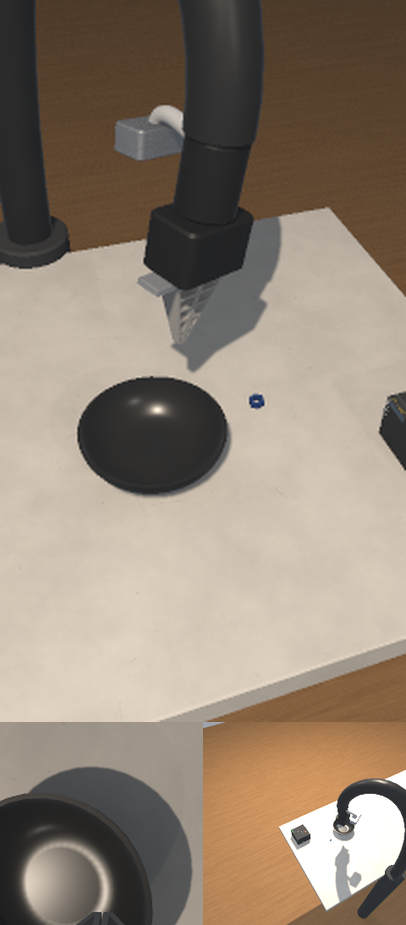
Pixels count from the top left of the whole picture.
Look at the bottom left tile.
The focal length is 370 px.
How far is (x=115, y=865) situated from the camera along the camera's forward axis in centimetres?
23.4

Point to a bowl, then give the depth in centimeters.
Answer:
[38, 880], 25.3 centimeters

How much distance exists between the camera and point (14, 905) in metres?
0.26

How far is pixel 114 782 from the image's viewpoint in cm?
23.4

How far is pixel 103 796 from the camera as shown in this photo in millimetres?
237

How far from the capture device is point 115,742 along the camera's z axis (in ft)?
0.75

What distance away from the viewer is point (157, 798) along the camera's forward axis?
0.749 ft

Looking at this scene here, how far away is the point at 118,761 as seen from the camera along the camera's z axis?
9.08 inches
